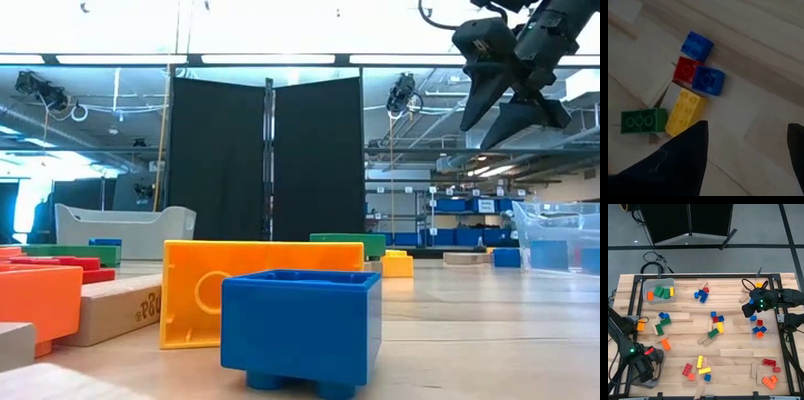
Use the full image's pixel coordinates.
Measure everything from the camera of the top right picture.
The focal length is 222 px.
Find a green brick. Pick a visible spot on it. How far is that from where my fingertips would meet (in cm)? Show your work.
Where the fingertips would meet: at (750, 129), depth ~ 10.9 cm
Green brick: at (643, 120), depth ~ 29.4 cm
Forward = object depth - fingertip depth = 29.4 - 10.9 = 18.5 cm
Right of the fingertips ~ -12.5 cm
Down from the fingertips ~ 2.1 cm
Distance = sqrt(forward**2 + right**2 + down**2) = sqrt(18.5**2 + (-12.5)**2 + 2.1**2) = 22.4 cm
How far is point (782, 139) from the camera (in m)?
0.255
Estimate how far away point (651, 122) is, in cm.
28.7
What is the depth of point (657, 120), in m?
0.285
